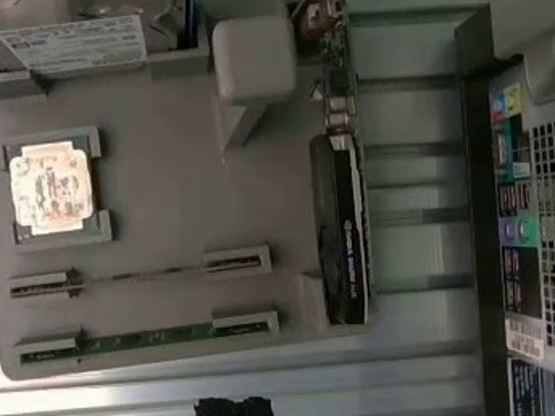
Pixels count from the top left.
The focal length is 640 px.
depth from camera for the surface at (87, 144)
Use mm.
Around 339 millimetres.
depth from camera for the ram located at (146, 339)
Use mm.
Around 349 millimetres.
depth from camera for the surface at (510, 349)
Use mm.
Around 369 millimetres.
depth from camera for the surface at (134, 104)
Use mm.
Around 354 millimetres.
depth from camera for the surface at (263, 408)
Use mm.
Around 152 millimetres.
depth from camera for the surface at (449, 195)
Use mm.
Around 387 millimetres.
Between the surface at (329, 229) and the surface at (286, 329), which is at greater depth?
The surface at (286, 329).
If you stretched a string from the surface at (134, 104) straight to the ram located at (146, 339), how long would it be? Use mm.
Around 133 millimetres.
